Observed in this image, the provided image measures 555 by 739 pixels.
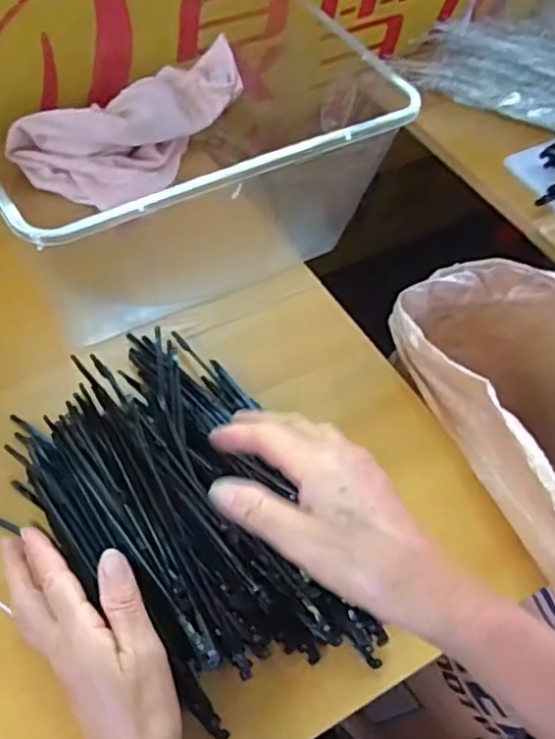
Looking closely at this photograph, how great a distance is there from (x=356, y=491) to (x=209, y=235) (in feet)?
1.232

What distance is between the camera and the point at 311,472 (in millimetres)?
320

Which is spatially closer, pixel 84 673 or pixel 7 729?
pixel 84 673

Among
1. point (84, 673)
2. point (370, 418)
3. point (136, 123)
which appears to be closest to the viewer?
point (84, 673)

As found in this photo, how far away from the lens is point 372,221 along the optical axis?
44.81 inches

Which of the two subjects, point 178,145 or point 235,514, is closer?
point 235,514

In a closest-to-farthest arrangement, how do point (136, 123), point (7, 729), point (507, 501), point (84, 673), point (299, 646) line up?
point (84, 673) < point (7, 729) < point (299, 646) < point (507, 501) < point (136, 123)

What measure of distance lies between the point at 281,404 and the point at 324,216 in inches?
6.50

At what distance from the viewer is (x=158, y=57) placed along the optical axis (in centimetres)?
67.7

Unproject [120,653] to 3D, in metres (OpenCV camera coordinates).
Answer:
(-0.081, 0.146, 0.300)

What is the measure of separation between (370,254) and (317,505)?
0.889m

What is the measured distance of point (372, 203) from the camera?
112.3cm

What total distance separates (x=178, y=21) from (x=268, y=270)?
26.9 centimetres

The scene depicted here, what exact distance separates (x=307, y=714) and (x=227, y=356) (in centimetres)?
30.3

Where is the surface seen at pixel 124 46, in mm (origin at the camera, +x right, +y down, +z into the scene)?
(-153, -304, 653)

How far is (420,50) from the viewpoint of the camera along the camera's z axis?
90.8 cm

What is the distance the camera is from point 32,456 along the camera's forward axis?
412 millimetres

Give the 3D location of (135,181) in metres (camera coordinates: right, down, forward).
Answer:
(-0.132, -0.164, 0.593)

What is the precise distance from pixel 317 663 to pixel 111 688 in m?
0.146

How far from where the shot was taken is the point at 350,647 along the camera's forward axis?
39.1 cm

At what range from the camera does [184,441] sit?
0.428 meters

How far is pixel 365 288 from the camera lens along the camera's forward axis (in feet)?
3.866
